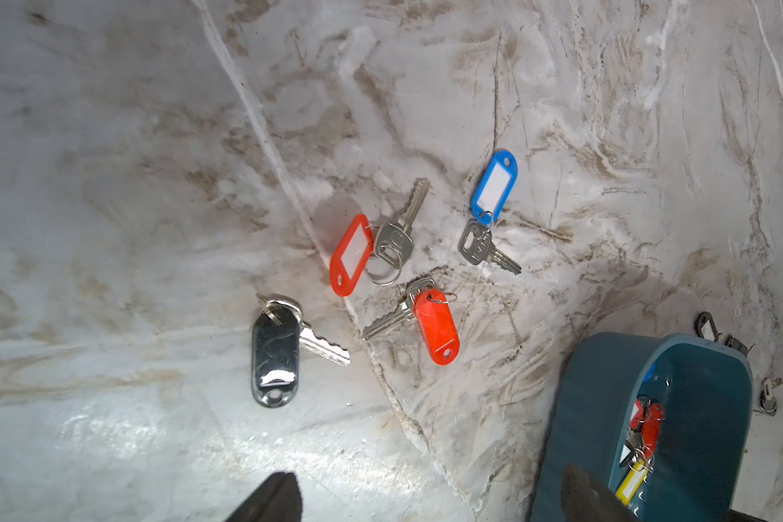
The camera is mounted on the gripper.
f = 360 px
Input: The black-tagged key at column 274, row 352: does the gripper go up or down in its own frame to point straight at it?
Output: Move the gripper down.
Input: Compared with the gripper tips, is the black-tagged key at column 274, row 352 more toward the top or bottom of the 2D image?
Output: The black-tagged key at column 274, row 352 is nearer the top of the 2D image than the gripper tips.
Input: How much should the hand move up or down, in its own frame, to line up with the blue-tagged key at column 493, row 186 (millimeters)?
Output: Shift 37 mm up.
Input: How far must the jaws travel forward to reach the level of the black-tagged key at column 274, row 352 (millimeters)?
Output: Close to 83 mm.
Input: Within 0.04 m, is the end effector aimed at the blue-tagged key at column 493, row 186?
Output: No.
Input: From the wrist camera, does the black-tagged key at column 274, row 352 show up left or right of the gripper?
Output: Left!
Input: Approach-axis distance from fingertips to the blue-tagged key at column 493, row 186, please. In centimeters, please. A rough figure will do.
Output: About 17 cm.
